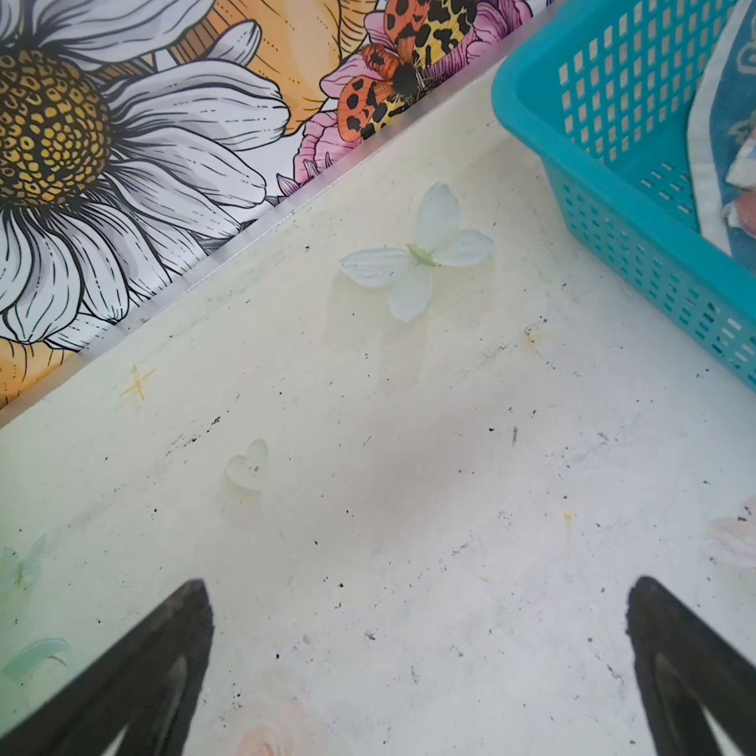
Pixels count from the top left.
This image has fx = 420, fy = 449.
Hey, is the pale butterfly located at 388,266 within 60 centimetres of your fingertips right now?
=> Yes
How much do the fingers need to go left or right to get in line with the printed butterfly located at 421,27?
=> Right by 0.6 centimetres
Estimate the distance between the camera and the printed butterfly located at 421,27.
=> Approximately 36.1 centimetres
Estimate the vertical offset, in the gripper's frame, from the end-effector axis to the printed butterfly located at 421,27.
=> Up by 16.5 centimetres
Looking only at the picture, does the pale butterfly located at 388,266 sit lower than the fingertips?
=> No
